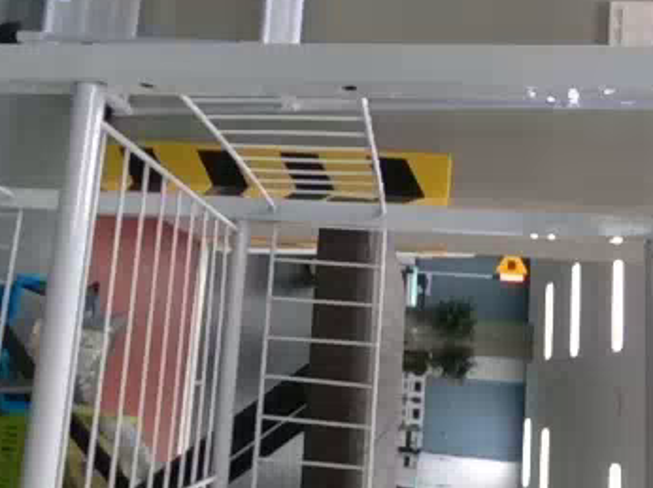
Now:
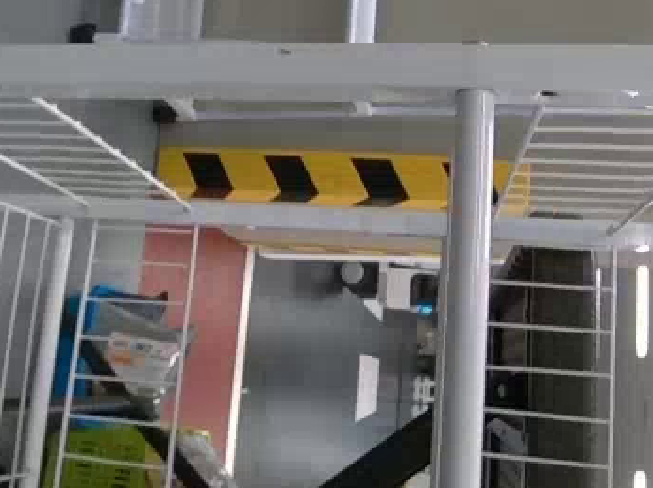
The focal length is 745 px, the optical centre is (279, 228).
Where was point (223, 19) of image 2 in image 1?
[161, 18]
